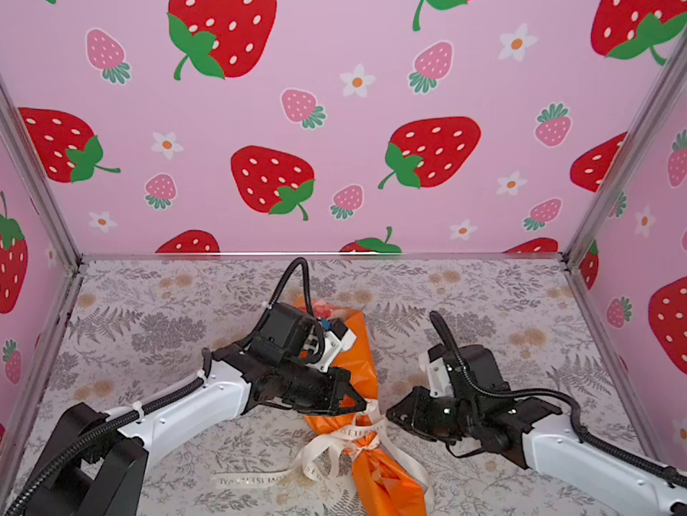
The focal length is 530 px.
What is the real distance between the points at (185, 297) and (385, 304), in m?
0.441
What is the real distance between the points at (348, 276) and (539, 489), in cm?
57.8
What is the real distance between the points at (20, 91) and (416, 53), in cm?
71.7
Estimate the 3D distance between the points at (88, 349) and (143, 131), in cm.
45.2
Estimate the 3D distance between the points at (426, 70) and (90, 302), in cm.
83.0
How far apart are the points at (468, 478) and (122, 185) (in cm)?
89.5
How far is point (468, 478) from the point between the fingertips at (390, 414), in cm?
18.3
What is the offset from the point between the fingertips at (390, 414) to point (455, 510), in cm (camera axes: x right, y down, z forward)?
10.7, 15.6, -0.9
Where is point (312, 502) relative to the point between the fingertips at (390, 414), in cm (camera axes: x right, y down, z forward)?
-13.0, 14.6, -0.2
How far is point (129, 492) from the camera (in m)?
0.475
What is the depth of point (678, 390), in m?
0.935
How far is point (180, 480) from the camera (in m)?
0.903
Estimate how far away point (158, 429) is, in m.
0.510
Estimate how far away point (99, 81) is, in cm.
95.2
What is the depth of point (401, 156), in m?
1.079
